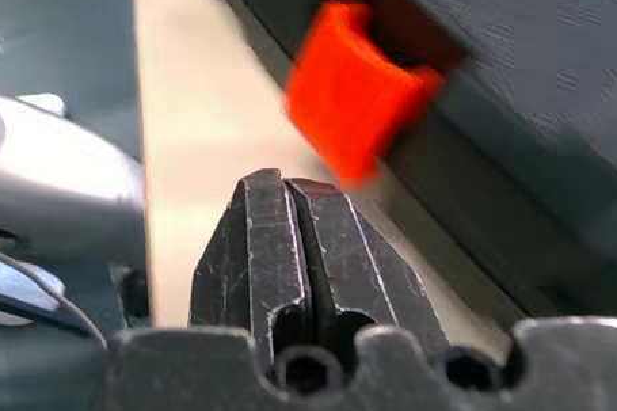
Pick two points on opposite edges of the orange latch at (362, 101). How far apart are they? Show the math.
True size ≈ 2.9 cm
Edges: (303, 44), (395, 133)
Apparent size = √((395 − 303)² + (133 − 44)²) = 128 px
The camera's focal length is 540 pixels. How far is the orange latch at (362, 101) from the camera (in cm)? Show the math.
Depth = focal length × true size / apparent size = 540 × 2.9 / 128 = 12.2 cm
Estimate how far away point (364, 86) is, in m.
0.112
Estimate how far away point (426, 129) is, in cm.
11.3
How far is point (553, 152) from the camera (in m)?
0.101
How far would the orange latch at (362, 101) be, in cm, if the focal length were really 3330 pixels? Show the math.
Depth = focal length × true size / apparent size = 3330 × 2.9 / 128 = 75.4 cm
